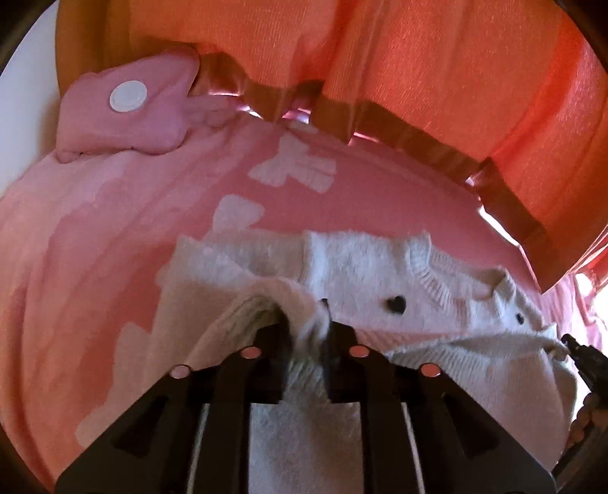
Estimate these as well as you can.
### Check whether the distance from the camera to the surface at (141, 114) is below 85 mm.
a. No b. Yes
a.

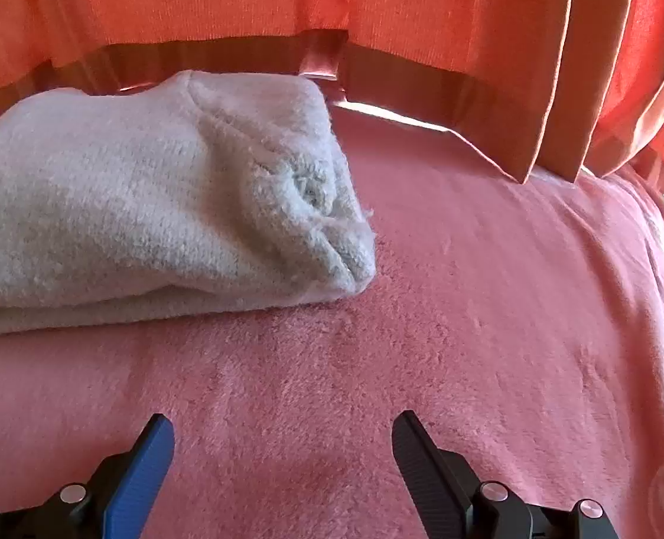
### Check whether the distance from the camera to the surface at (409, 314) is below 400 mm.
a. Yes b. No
a.

